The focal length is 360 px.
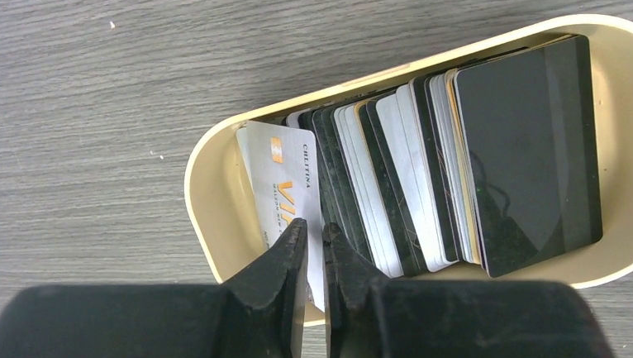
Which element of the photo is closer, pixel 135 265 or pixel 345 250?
pixel 345 250

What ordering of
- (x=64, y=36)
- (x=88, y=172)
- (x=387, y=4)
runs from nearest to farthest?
(x=387, y=4) → (x=64, y=36) → (x=88, y=172)

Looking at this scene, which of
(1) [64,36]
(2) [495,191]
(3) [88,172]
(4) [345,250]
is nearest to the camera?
(4) [345,250]

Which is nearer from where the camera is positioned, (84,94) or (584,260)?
(584,260)

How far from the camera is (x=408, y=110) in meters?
0.143

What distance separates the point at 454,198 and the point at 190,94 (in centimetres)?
14.2

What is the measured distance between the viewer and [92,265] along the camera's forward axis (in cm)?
24.0

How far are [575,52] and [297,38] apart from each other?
4.43 inches

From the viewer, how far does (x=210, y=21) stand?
0.579ft

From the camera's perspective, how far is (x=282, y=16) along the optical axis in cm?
17.0

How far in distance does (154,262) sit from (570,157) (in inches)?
9.07

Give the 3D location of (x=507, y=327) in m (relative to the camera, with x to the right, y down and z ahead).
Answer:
(0.017, 0.013, 0.031)

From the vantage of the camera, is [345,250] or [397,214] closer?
[345,250]

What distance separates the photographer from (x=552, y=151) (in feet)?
0.436

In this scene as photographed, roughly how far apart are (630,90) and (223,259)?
0.182 metres

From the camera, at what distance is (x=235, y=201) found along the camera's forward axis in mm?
189

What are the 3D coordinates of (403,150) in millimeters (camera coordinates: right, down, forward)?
(36, -12, 149)

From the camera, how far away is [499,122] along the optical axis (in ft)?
0.432

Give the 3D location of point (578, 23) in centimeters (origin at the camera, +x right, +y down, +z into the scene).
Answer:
(8.5, -5.0, 11.4)

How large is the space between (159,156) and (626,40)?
0.705ft

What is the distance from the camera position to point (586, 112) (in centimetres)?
12.9

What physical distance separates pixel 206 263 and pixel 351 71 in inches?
5.64

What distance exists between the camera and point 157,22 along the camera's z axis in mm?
182
